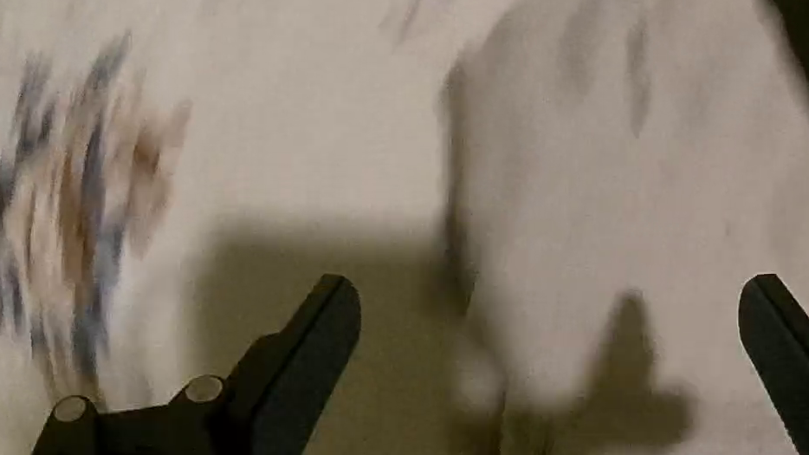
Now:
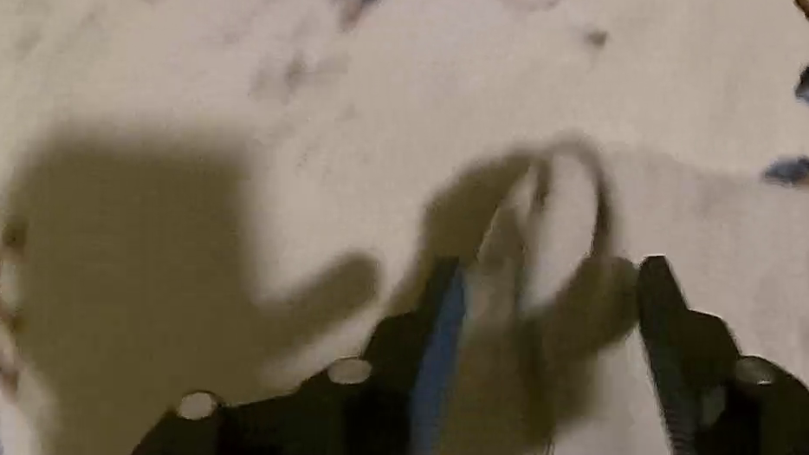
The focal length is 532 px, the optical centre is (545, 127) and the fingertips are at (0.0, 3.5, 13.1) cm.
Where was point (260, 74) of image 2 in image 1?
[382, 43]
